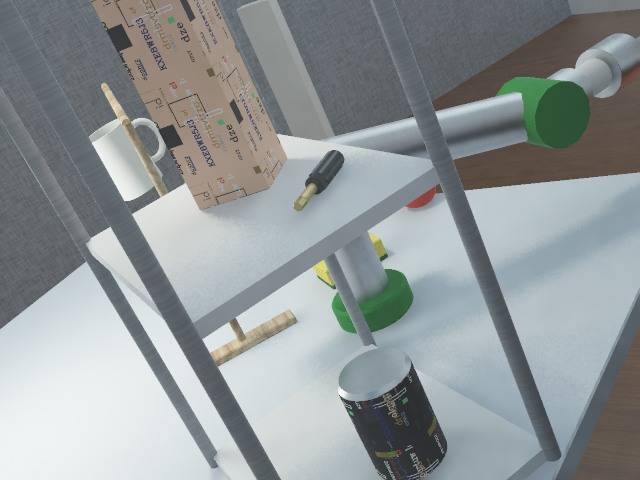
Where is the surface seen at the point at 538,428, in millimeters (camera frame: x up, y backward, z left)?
(-166, -713, -193)

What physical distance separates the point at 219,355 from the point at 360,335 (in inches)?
9.50

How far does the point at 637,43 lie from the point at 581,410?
0.552 m

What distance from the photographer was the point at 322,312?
1145 millimetres

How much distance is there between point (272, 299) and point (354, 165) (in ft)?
1.929

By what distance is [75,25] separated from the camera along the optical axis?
3368mm

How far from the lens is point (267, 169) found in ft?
2.398

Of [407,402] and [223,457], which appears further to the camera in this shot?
[223,457]

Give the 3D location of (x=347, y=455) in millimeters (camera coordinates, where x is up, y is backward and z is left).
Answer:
(-221, -828, -28)

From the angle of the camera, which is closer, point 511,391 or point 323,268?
point 511,391

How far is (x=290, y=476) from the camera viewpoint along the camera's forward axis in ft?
2.742

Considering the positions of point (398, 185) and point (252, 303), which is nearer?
point (252, 303)

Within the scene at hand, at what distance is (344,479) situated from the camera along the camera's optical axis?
0.798 meters

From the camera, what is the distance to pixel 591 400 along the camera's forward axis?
780 millimetres

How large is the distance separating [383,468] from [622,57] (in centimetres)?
63.7

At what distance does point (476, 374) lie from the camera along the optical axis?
88.2cm

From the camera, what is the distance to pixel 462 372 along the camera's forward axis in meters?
0.895
